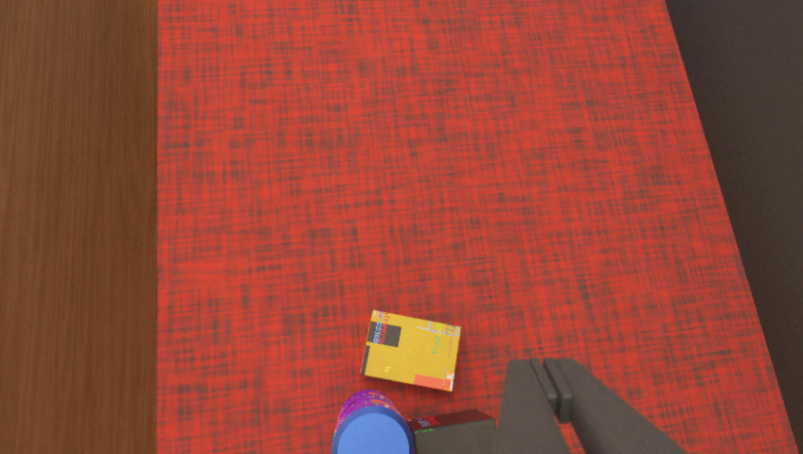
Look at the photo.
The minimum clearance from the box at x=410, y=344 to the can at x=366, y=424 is 12 millimeters.
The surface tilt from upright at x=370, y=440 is 90 degrees.
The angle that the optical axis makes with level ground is 75 degrees.
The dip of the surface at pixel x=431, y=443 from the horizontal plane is 0 degrees.
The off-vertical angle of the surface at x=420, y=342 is 90 degrees.
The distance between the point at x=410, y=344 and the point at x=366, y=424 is 119 millimeters.
